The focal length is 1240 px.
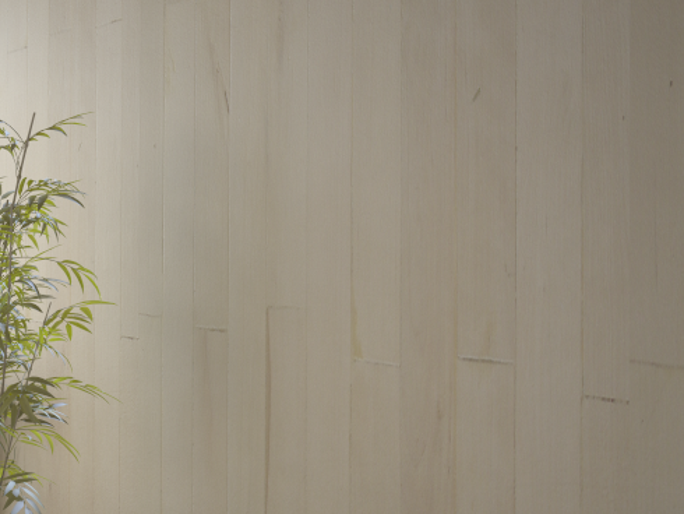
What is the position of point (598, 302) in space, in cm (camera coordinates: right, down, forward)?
(51, 9, 252)

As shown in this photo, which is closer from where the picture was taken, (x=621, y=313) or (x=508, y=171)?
(x=621, y=313)

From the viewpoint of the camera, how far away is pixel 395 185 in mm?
2986

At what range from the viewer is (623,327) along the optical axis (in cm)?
247

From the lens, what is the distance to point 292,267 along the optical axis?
3304 mm

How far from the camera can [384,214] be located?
3.02 m

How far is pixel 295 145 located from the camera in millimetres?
3295

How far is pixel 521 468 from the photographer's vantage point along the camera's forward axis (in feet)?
8.79

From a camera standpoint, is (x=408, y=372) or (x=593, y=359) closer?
(x=593, y=359)

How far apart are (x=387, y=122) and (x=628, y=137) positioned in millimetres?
714

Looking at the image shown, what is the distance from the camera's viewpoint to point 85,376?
166 inches

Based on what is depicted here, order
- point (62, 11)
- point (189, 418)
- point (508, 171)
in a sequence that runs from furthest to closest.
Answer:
point (62, 11) → point (189, 418) → point (508, 171)

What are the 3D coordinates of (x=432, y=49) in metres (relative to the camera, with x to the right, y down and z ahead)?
(0.21, -0.48, 2.89)

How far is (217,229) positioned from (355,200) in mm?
627

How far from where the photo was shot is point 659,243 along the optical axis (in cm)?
241

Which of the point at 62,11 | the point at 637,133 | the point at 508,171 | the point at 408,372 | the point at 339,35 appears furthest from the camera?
the point at 62,11

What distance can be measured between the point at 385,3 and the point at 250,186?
2.32 feet

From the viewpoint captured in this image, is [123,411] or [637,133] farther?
[123,411]

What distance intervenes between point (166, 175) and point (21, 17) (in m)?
1.25

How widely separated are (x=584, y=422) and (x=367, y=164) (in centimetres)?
88

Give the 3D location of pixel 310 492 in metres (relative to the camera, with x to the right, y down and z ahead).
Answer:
(-0.08, 0.61, 3.24)

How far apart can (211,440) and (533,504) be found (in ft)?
4.05

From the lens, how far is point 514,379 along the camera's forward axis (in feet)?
8.84
